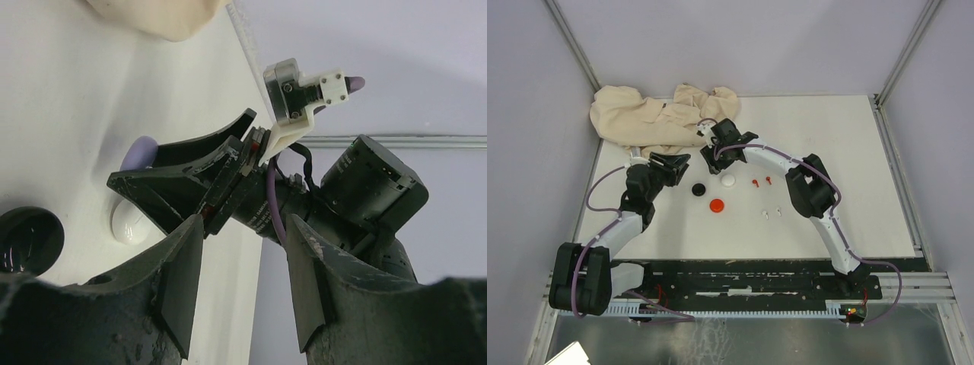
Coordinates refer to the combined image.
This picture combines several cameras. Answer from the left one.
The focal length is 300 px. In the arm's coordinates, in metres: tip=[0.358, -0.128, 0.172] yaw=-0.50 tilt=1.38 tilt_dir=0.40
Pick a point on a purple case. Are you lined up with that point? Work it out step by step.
Purple case: pixel (141, 152)
Where the gripper would land, going straight down: (30, 212)
Offset right in the image ≈ 0.083 m
Offset up in the image ≈ 0.046 m
Image right, in the arm's axes = (cos(yaw), sin(yaw)) = (cos(-0.50), sin(-0.50)) = (0.878, -0.479)
Image up, in the arm's axes = (-sin(yaw), cos(yaw)) = (0.479, 0.878)
Move = offset right × image right + offset up × image up = 0.083 × (0.878, -0.479) + 0.046 × (0.479, 0.878) = (0.095, 0.001) m
Goal = tip + move = (0.358, -0.128) + (0.095, 0.001) = (0.453, -0.127) m
Distance to move = √(0.095² + 0.001²) = 0.095 m
Lined up (within 0.02 m)? 0.095 ≥ 0.02, so no
